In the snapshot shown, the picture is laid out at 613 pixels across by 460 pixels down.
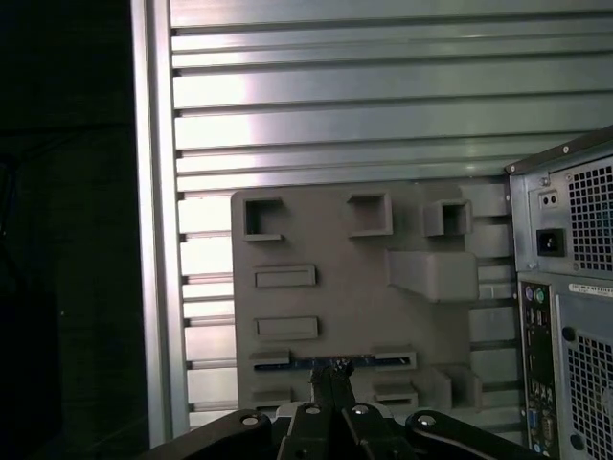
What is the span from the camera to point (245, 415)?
4.31 inches

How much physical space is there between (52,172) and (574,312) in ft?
4.491

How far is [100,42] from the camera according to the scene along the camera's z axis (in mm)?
1217

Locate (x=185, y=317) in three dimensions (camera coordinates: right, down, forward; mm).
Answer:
(-113, 78, 357)

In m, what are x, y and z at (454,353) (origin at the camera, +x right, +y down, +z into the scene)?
(0.140, 0.110, 0.354)

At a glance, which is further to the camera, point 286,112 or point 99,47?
point 99,47

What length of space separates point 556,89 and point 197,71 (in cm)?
35.2

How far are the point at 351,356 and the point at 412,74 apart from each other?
0.901 feet

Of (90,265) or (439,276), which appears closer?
(439,276)

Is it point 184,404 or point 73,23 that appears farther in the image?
point 73,23

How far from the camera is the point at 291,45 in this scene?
36.6cm

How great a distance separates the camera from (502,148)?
36.7 cm

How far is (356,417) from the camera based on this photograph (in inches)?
4.30

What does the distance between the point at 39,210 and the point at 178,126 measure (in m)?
1.080

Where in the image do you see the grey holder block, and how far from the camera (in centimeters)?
[335,287], 35.2 centimeters

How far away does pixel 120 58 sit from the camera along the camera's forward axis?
3.973ft

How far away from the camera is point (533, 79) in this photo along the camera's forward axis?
14.55 inches

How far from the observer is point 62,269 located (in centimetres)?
116.9
